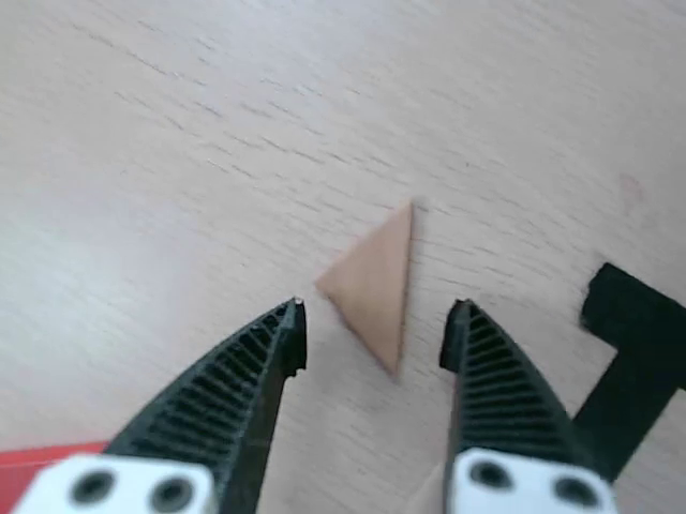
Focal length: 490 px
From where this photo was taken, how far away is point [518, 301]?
14.1 cm
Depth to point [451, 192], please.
14.4 cm
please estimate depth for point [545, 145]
14.2 cm
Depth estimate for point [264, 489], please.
14.6 cm
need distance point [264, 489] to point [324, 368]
4.0 cm
